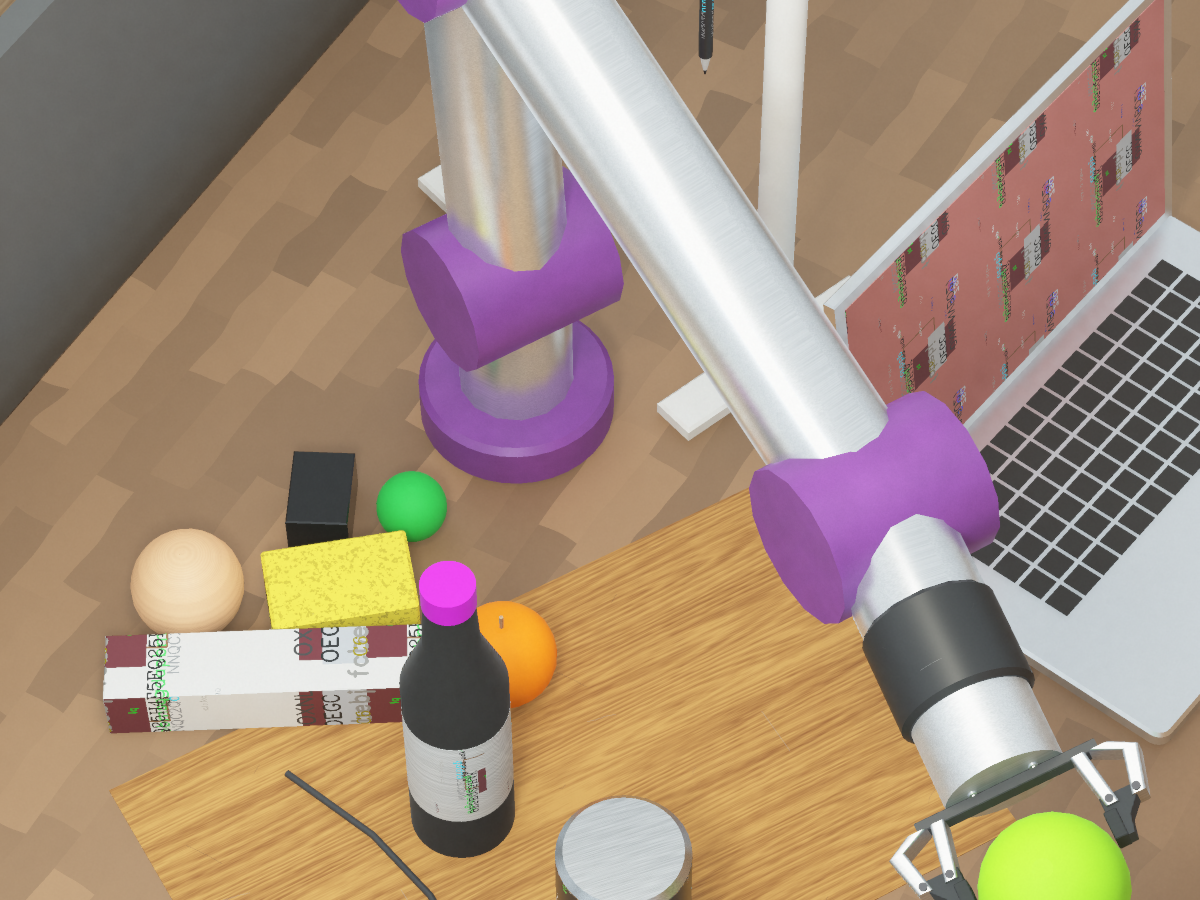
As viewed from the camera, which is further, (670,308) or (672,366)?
(672,366)

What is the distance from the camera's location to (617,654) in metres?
2.206

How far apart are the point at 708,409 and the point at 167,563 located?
35.7 centimetres

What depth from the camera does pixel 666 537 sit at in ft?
7.405

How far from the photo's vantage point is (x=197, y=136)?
8.183ft

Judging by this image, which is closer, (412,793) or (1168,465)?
(412,793)

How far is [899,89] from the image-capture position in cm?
247.5

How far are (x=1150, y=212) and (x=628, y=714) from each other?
1.602ft

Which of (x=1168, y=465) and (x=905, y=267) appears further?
(x=1168, y=465)

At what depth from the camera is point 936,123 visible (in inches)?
96.73

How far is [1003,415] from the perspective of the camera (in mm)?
2297

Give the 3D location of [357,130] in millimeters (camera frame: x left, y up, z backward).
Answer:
(160, 211, -2456)

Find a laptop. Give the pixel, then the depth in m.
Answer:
(1068, 368), 2.317 m

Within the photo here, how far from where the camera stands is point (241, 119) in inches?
100.09

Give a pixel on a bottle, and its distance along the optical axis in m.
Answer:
(456, 722), 2.011 m

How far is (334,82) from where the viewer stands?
2482 millimetres

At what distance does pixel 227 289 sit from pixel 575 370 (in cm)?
24.4

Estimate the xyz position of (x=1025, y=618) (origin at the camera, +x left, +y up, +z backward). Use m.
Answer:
(-0.252, -0.100, -2.206)

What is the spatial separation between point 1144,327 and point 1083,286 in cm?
4.6
